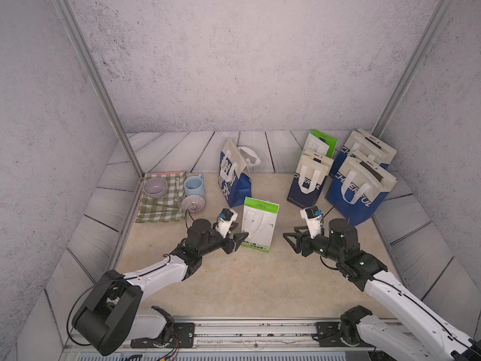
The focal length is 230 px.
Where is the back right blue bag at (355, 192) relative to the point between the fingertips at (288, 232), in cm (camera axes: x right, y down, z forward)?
32.0, -13.6, 16.9
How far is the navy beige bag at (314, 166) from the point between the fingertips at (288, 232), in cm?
30.6
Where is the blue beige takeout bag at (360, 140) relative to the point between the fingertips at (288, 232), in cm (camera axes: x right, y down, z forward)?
37.5, -36.5, 23.4
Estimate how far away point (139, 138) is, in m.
1.108
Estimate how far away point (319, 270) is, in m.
0.895
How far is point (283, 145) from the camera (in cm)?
113.9
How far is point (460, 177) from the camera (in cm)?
68.7
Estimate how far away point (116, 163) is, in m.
1.053
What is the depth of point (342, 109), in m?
0.996
